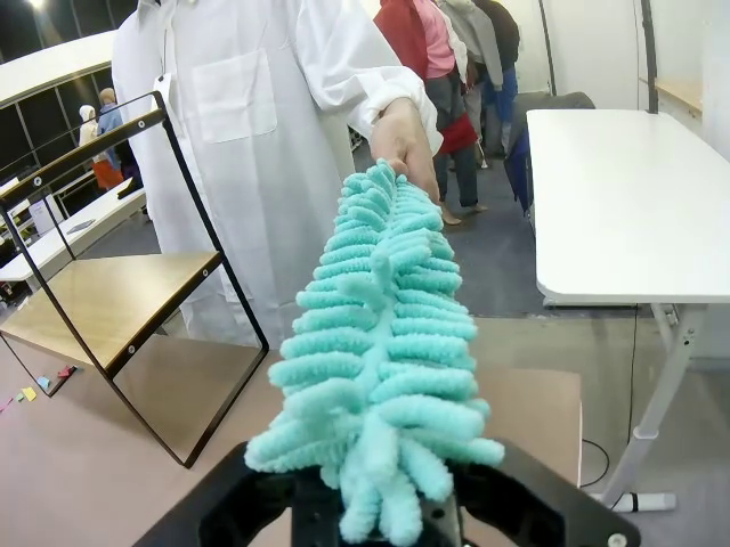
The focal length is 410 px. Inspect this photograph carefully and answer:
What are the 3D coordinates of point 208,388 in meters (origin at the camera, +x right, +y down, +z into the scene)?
(-0.212, 0.142, 0.514)

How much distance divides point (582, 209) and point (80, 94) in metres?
6.517

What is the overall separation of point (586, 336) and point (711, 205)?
3.121 feet

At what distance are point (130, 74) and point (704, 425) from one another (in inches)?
69.63

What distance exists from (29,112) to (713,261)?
6545 mm

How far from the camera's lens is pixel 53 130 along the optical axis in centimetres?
433.3

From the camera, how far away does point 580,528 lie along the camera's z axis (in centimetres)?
6.3

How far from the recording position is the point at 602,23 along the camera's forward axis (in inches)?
92.66

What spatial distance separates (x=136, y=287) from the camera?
1.445ft

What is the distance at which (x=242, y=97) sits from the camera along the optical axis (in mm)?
551

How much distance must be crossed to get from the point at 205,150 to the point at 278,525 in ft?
1.767

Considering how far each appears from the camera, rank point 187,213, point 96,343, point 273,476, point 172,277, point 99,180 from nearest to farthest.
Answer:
point 273,476, point 96,343, point 172,277, point 187,213, point 99,180

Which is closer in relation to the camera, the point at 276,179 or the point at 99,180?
the point at 276,179

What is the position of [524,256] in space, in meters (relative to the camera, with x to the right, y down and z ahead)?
(0.807, -0.132, 1.999)

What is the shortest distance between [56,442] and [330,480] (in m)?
0.632

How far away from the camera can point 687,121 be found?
1.325 m

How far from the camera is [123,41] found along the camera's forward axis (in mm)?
551

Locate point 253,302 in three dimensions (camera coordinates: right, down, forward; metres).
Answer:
(-0.200, 0.035, 0.713)

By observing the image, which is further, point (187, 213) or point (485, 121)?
point (485, 121)

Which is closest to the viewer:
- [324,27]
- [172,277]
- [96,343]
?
[96,343]

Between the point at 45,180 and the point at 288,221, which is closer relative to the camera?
the point at 45,180

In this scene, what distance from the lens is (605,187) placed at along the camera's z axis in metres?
0.724

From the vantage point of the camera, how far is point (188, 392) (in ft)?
1.681
